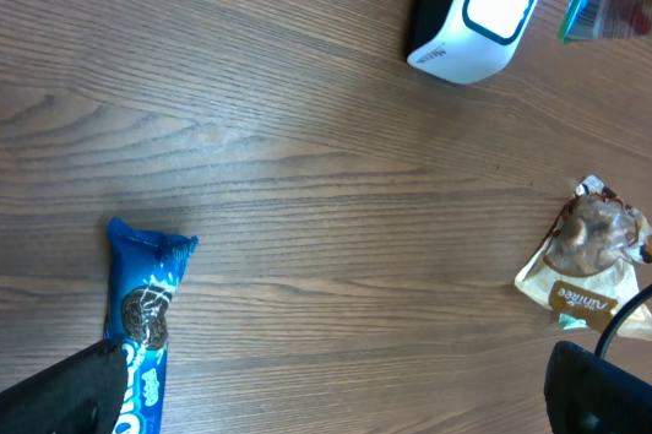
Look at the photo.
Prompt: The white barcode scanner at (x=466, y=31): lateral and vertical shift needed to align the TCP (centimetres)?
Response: 12 to the right / 7 up

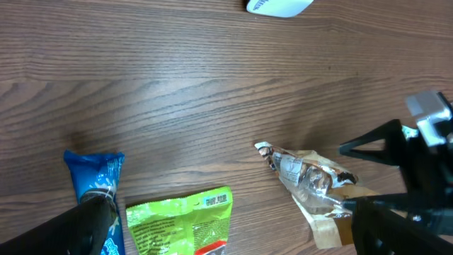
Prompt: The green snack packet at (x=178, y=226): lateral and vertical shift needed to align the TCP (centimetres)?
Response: 6 to the left / 18 down

